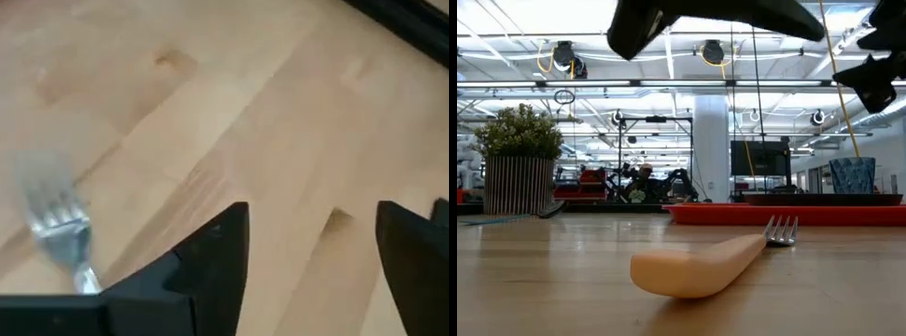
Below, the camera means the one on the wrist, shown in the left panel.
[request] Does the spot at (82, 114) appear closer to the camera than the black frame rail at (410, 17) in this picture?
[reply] yep
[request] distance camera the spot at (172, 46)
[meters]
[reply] approx. 0.299 meters
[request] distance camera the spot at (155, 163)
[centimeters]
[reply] approx. 24.1 centimeters
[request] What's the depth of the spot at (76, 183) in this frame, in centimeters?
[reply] approx. 22.3 centimeters
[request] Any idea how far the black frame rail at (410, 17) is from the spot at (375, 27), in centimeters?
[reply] approx. 4.5 centimeters
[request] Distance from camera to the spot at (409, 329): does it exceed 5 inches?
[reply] nope
